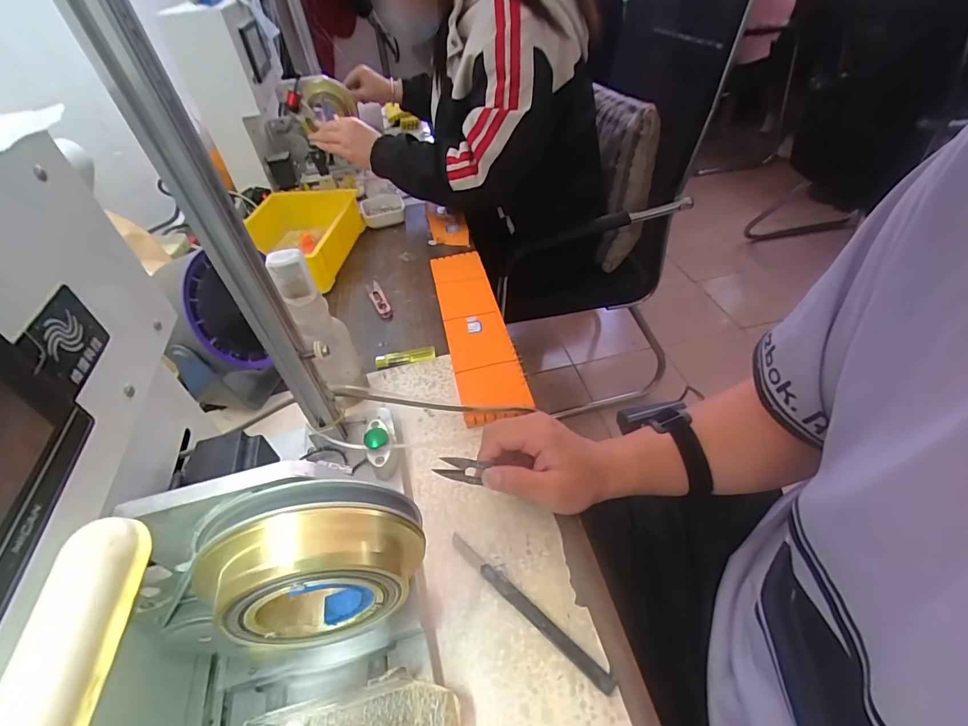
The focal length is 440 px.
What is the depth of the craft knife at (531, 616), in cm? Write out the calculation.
Opposite edges: (452, 536), (614, 690)
Actual size parallel to the image plane ~ 18.4 cm
Size in the image = sqrt((614 - 452)**2 + (690 - 536)**2) = 224 px
Distance = focal length * actual size / size in the image = 440 * 18.4 / 224 = 36.1 cm
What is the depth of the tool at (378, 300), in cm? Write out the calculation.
Opposite edges: (370, 284), (389, 319)
Actual size parallel to the image plane ~ 6.1 cm
Size in the image = sqrt((389 - 370)**2 + (319 - 284)**2) = 40 px
Distance = focal length * actual size / size in the image = 440 * 6.1 / 40 = 67.1 cm
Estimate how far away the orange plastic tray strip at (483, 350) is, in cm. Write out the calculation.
Opposite edges: (447, 256), (501, 416)
Actual size parallel to the image plane ~ 23.2 cm
Size in the image = sqrt((501 - 447)**2 + (416 - 256)**2) = 169 px
Distance = focal length * actual size / size in the image = 440 * 23.2 / 169 = 60.4 cm
